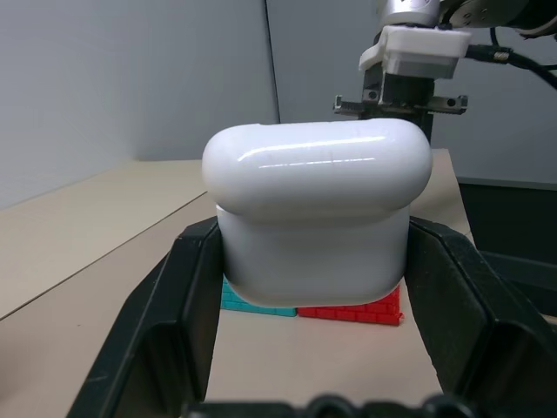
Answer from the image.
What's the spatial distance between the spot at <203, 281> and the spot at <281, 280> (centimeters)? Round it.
2cm
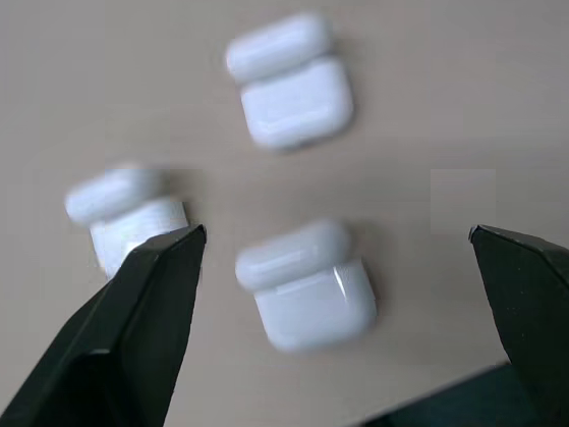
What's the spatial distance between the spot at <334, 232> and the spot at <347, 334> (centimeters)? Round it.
4cm
